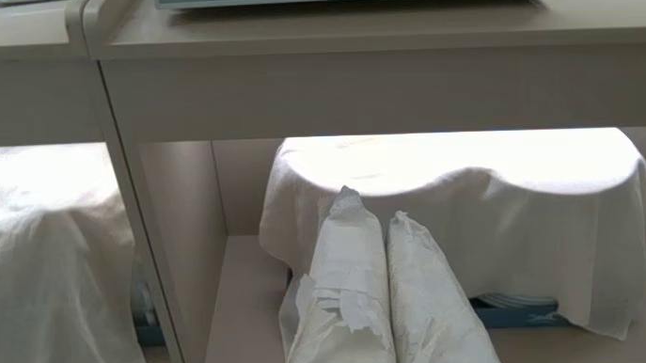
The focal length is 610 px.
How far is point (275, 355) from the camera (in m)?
0.911
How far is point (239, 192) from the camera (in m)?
1.052
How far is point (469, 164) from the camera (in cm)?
81.7
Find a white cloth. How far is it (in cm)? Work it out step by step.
Location: (534, 201)
Endpoints: (273, 168), (644, 238)
Apparent size = sqrt((644 - 273)^2 + (238 - 168)^2) = 378 px
True size: about 52.9 cm
Depth = focal length * true size / apparent size = 610 * 52.9 / 378 = 85.4 cm
